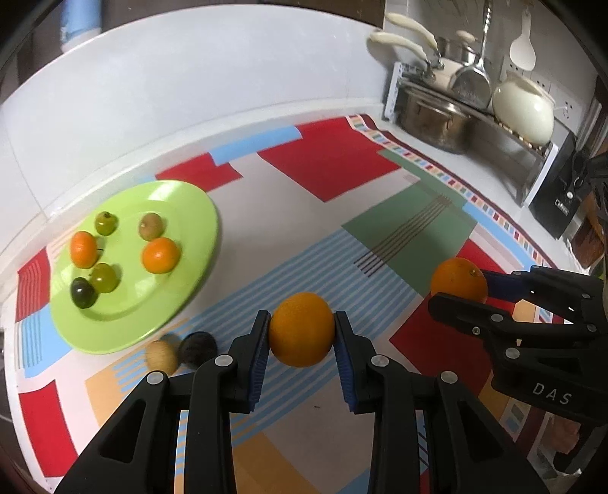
spatial distance the spot at (196, 354) to the spot at (133, 339) (centimeters) = 5
spatial distance the spot at (273, 361) to the spot at (428, 413) (centimeters) = 11
spatial distance the spot at (305, 265) to the spot at (307, 154) (centimeters) = 20
